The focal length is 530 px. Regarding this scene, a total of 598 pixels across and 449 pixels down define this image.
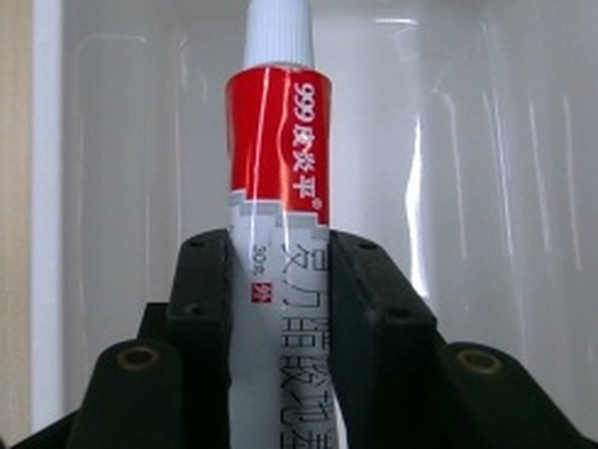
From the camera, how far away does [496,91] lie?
0.866ft

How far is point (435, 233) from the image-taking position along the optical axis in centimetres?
25.3

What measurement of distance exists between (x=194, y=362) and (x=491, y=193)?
0.21 m

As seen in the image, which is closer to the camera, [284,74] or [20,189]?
[284,74]

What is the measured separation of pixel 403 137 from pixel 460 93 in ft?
0.11

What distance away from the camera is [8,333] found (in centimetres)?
23.1

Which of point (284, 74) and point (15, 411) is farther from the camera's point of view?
point (15, 411)

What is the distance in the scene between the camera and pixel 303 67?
113 mm

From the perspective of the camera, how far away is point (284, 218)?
0.10m

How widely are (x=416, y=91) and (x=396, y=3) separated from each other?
1.65 inches

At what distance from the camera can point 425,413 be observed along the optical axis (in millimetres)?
76

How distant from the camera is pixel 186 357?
7.4cm

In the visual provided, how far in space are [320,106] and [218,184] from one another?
5.44 inches

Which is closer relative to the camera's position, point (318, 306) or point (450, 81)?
point (318, 306)

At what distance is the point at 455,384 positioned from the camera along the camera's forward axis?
0.07 m

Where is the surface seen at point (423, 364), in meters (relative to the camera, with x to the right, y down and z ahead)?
(0.017, 0.020, 0.076)

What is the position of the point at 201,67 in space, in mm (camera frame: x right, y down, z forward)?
(-48, -76, 255)

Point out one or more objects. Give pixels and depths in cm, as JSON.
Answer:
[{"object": "red-and-white ointment tube", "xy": [277, 125], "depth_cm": 10.5}]
